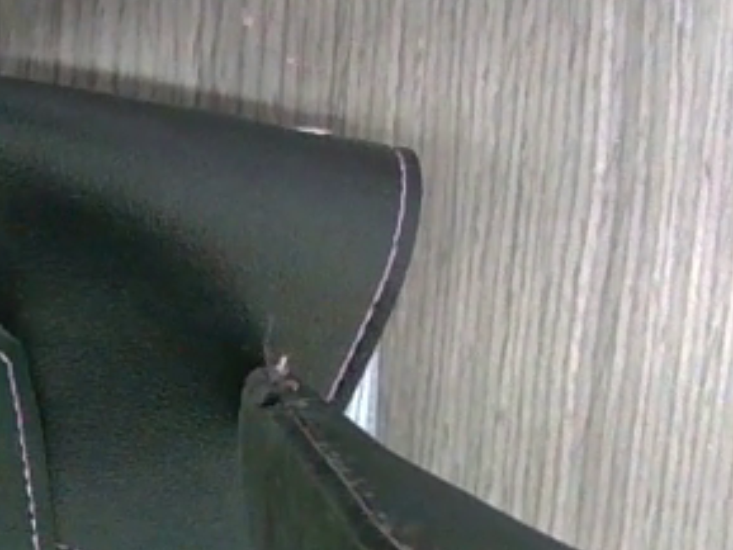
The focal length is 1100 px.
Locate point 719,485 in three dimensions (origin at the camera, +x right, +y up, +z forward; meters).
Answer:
(0.056, -0.035, 0.201)

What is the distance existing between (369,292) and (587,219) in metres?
0.048

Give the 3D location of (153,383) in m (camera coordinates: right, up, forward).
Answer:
(-0.029, -0.015, 0.150)

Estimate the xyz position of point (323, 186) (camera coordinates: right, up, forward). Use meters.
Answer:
(-0.006, 0.012, 0.153)

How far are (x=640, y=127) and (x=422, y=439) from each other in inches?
2.37

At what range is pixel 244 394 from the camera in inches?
5.82

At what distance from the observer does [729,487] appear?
0.202 m

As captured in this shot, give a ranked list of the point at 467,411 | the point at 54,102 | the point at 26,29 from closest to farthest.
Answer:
the point at 54,102 → the point at 26,29 → the point at 467,411

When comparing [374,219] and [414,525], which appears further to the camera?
[374,219]

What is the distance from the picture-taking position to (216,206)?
0.148 m

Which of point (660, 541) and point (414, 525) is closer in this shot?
point (414, 525)

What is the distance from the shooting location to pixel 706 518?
20.2 cm

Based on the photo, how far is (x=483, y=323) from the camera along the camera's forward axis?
7.38 inches

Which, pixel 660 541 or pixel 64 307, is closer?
pixel 64 307

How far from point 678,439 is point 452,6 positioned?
0.080 m

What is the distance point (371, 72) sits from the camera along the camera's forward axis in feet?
0.578

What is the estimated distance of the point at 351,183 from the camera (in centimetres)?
15.5

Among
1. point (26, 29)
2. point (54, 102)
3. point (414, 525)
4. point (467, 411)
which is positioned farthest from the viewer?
point (467, 411)

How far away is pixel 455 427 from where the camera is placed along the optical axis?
0.190 meters

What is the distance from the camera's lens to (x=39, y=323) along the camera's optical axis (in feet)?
0.470

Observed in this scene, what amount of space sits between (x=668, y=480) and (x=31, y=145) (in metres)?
0.121

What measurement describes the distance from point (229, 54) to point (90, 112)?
0.034 metres

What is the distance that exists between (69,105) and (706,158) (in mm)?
103
